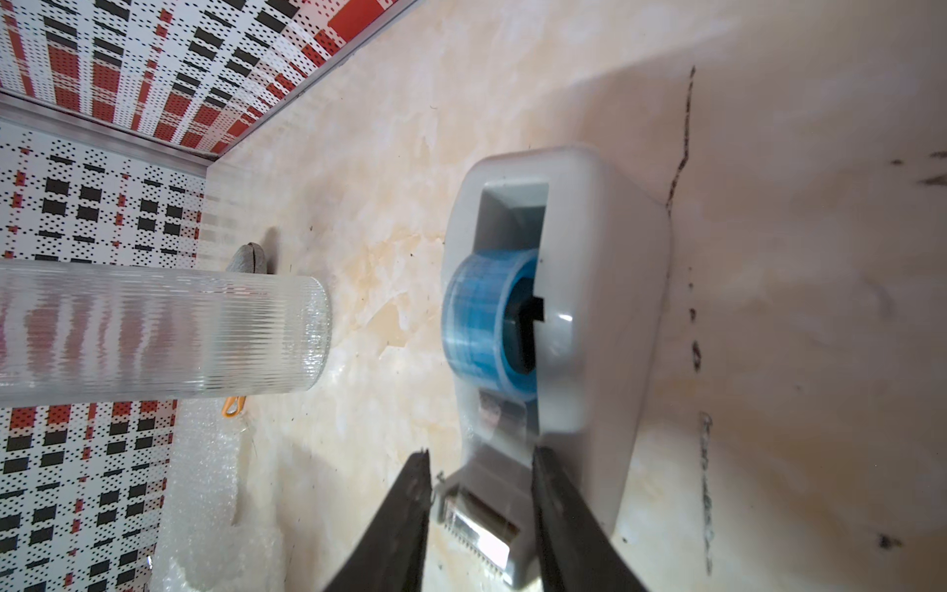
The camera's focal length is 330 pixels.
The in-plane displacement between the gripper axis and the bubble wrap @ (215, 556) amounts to 19cm left and 18cm down.
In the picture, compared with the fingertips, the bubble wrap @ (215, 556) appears lower.
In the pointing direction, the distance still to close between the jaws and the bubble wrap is 7cm.
